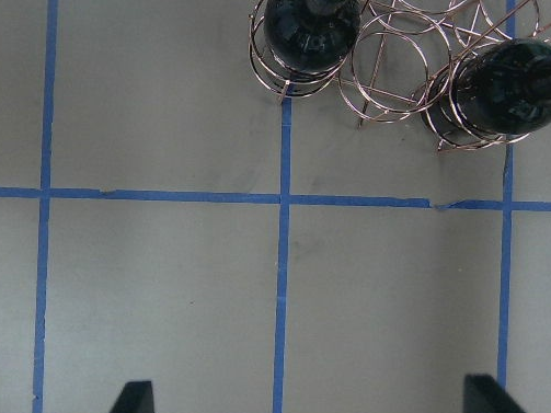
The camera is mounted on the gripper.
Find the distance between the spot at x=26, y=379 and the camera. -> 51.3 cm
Give me the depth of the spot at x=253, y=53. -> 52.0 cm
The spot at x=500, y=65 nearer to the lens than the spot at x=27, y=316? -> Yes
What's the distance to the spot at x=275, y=344 from the camera position? -> 52.8 cm
Depth reading at the spot at x=365, y=263? -> 53.3 cm
